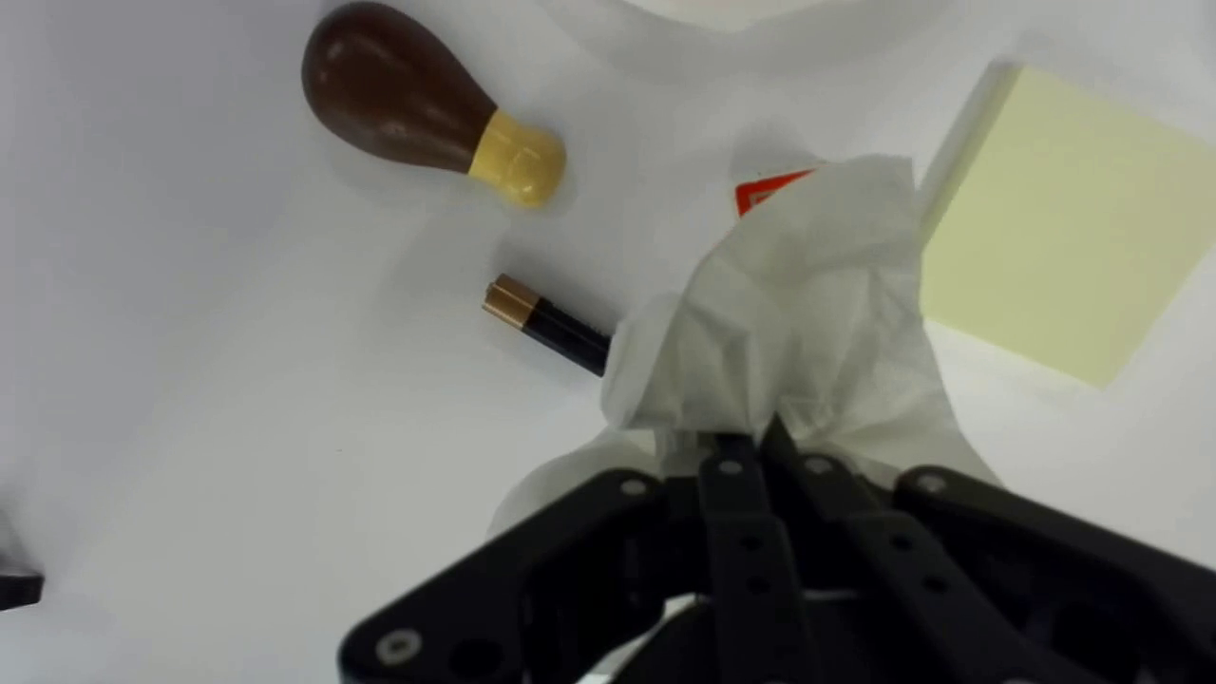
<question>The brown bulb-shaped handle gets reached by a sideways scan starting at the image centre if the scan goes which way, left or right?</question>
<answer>left</answer>
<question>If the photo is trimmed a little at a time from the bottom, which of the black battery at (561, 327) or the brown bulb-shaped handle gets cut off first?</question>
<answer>the black battery</answer>
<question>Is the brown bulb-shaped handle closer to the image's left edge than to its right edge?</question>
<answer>yes</answer>
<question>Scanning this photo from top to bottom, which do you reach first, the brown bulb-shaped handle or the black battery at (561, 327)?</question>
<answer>the brown bulb-shaped handle</answer>
